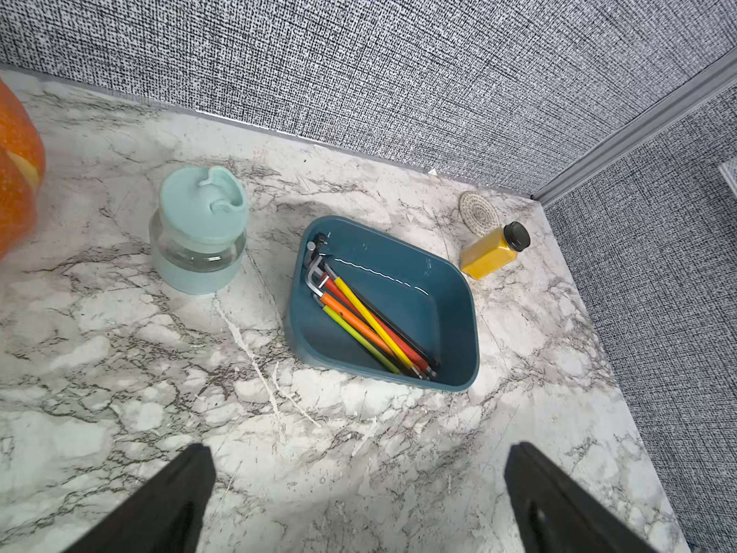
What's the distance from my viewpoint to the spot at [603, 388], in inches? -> Looks like 24 inches.
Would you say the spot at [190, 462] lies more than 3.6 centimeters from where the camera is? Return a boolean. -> True
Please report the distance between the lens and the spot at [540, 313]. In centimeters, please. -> Looks like 61 centimeters.
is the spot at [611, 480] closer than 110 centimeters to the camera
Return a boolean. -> True
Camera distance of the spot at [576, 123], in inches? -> Looks like 25 inches.
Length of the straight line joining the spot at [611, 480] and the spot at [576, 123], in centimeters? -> That's roughly 61 centimeters.
